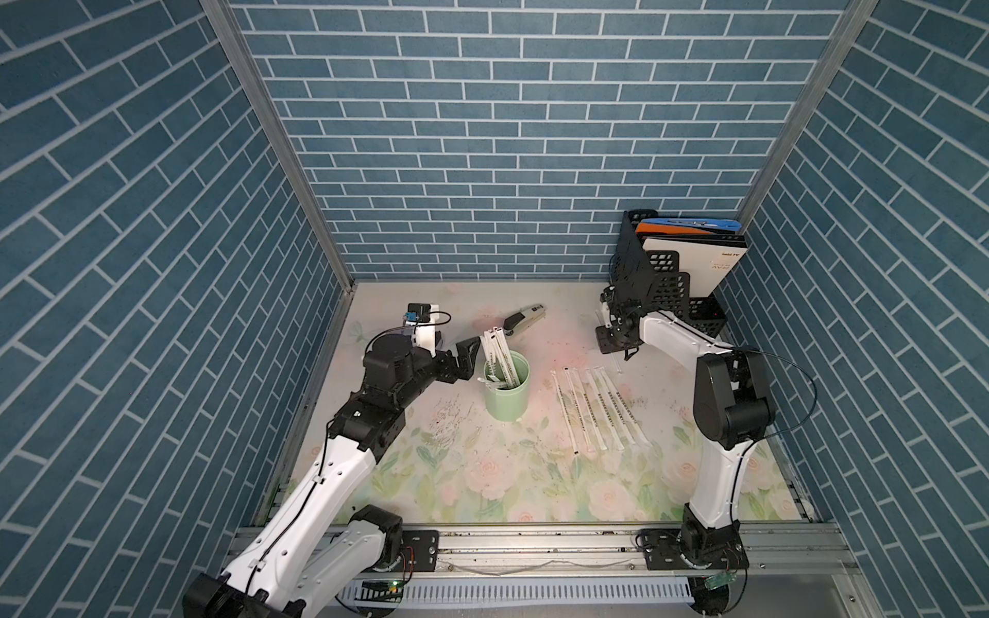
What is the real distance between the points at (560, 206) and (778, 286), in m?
0.591
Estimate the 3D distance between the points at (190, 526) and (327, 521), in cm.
40.8
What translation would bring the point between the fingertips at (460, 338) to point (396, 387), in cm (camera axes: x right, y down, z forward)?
-6.6, 5.9, -19.2
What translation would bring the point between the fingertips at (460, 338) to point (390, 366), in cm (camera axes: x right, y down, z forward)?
-6.8, 2.6, -21.3
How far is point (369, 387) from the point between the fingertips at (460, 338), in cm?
22.8
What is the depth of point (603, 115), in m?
0.871
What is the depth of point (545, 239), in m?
1.148
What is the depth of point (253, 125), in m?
0.831
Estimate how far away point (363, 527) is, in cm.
63.4
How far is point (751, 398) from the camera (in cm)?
54.4
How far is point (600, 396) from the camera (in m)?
0.974
